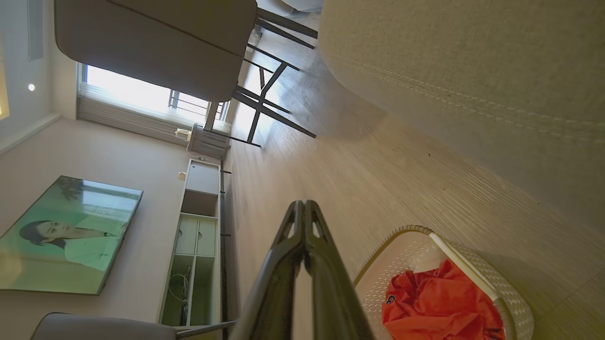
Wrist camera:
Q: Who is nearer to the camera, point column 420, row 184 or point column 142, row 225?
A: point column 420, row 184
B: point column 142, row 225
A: A
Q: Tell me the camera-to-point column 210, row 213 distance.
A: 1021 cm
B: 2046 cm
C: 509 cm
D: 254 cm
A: D
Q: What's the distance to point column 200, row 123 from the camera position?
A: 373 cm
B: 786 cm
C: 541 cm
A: A
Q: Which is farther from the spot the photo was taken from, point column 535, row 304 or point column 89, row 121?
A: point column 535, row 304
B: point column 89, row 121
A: B
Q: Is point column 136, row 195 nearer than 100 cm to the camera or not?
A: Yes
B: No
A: B
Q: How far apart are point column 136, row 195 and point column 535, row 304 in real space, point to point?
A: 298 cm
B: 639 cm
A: A
